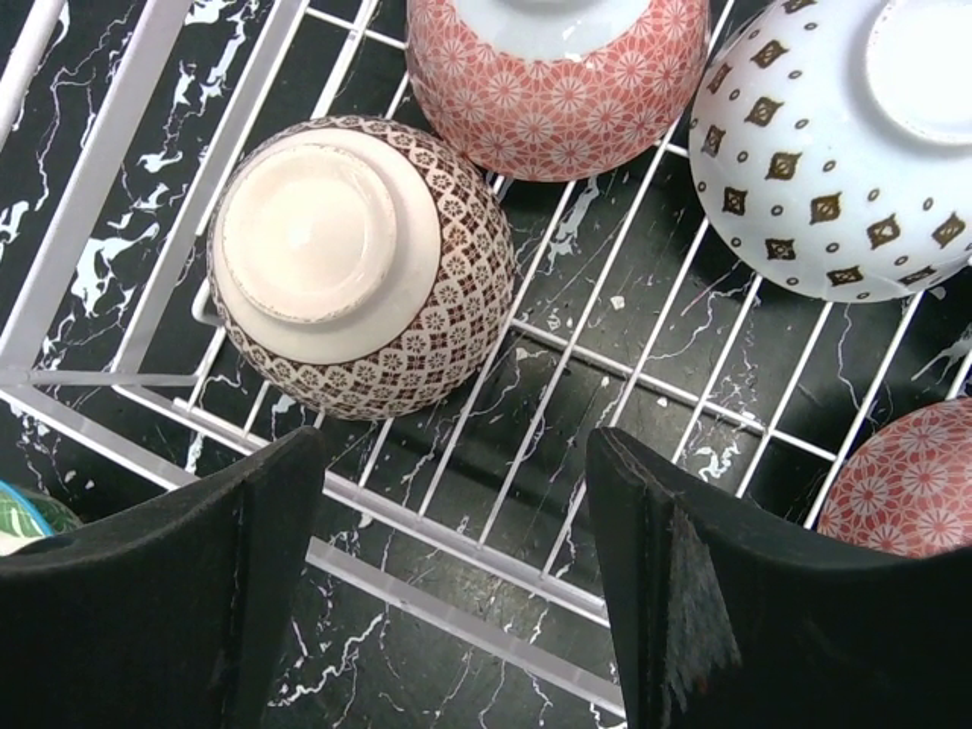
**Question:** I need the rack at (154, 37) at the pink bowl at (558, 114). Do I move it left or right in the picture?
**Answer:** right

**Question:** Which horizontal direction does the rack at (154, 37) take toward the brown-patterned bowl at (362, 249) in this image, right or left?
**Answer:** right

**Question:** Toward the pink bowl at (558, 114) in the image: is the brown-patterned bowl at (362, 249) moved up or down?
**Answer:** up

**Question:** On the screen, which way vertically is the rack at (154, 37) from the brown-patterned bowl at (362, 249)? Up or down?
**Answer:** up

